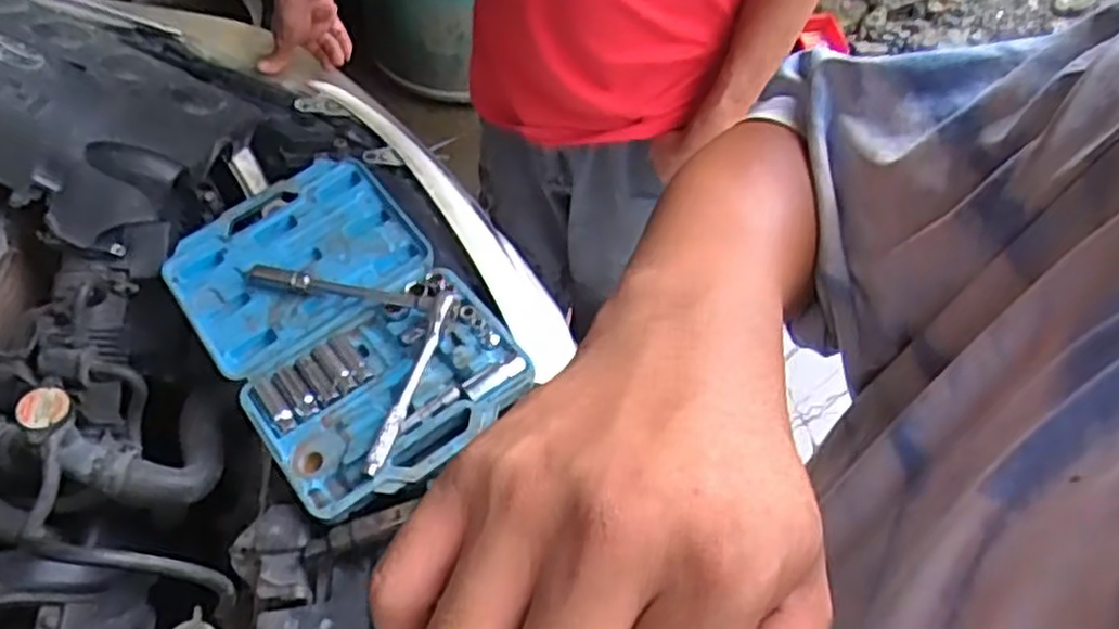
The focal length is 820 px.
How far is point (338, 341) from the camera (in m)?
0.809
